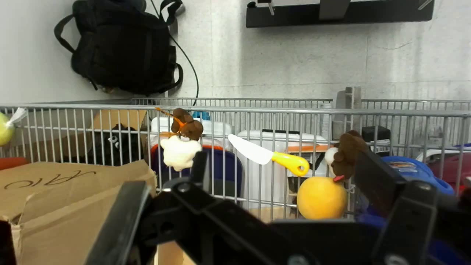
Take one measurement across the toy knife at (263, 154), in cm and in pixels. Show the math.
Real size ≈ 12.2 cm
Endpoints: (232, 144), (308, 169)
Size in the image = √((308 − 232)² + (169 − 144)²) = 80 px
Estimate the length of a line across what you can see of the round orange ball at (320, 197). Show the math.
Real size ≈ 6.4 cm
Endpoints: (297, 197), (346, 197)
Size in the image = 346 − 297 = 49 px
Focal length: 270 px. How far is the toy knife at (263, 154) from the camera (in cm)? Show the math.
Depth = focal length × real size ÷ size in the image = 270 × 12.2 ÷ 80 = 41.2 cm
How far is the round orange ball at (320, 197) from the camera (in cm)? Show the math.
Depth = focal length × real size ÷ size in the image = 270 × 6.4 ÷ 49 = 35.3 cm
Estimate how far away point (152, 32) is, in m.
1.027
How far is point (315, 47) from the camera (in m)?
1.056
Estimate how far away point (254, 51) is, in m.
1.115
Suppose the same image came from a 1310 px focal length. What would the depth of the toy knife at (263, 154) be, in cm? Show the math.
Depth = focal length × real size ÷ size in the image = 1310 × 12.2 ÷ 80 = 199.8 cm
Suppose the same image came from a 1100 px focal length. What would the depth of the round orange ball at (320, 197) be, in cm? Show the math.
Depth = focal length × real size ÷ size in the image = 1100 × 6.4 ÷ 49 = 143.7 cm
